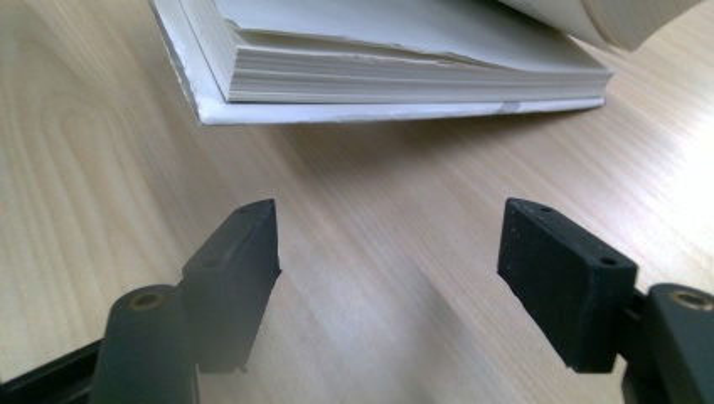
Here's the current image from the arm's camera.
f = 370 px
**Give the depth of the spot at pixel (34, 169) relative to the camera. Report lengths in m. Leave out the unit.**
0.129

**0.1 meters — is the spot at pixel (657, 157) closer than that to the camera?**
No

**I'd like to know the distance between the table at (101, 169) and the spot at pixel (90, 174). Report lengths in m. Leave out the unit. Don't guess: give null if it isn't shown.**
0.004

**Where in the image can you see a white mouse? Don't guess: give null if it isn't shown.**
null

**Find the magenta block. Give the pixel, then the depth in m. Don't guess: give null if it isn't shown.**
null

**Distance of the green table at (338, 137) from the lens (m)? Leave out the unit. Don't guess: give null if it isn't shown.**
null

